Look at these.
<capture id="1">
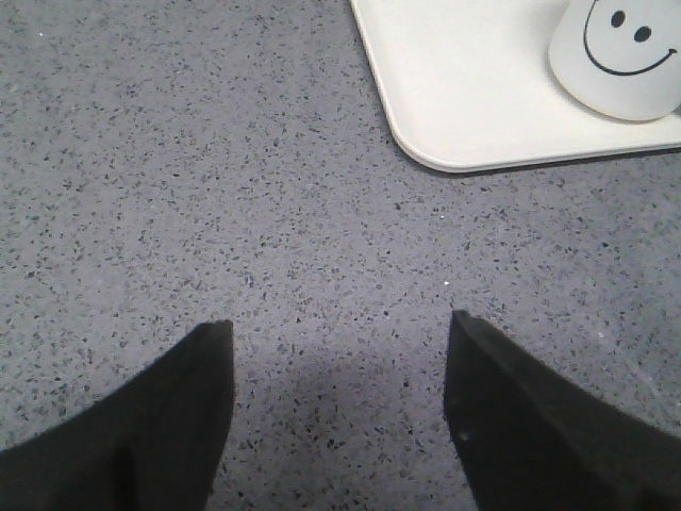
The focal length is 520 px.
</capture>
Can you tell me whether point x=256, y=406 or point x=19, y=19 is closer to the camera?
Point x=256, y=406 is closest.
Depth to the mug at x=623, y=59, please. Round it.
0.28 m or so.
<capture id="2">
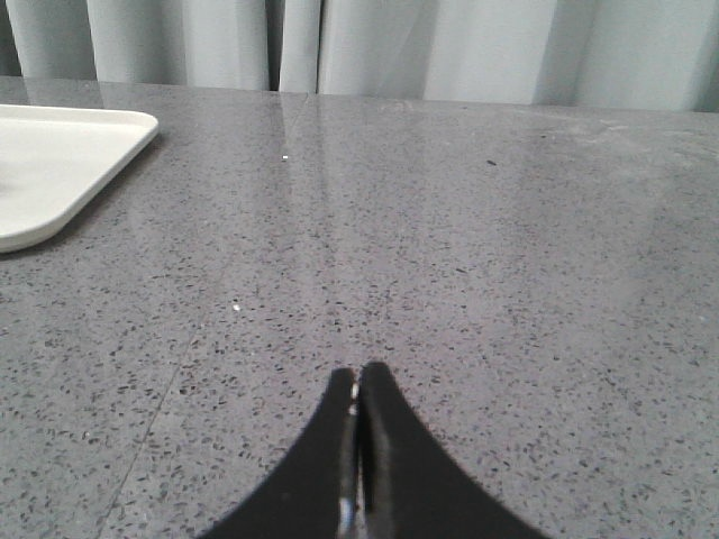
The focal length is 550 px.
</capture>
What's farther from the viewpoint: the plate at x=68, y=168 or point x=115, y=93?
Point x=115, y=93 is the farther one.
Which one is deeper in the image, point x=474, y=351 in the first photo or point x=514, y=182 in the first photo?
Point x=514, y=182 in the first photo, I'd say.
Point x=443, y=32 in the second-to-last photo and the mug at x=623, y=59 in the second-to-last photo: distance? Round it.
Approximately 0.11 m.
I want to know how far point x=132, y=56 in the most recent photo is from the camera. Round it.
About 0.60 m from the camera.
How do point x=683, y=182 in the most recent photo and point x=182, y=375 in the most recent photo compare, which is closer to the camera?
Point x=182, y=375 in the most recent photo is nearer the lens.
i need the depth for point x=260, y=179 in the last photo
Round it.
Approximately 0.39 m.
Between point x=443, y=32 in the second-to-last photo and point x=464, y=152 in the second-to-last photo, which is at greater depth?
Point x=443, y=32 in the second-to-last photo is further away.
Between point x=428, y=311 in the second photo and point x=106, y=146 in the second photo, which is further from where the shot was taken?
Probably point x=106, y=146 in the second photo.
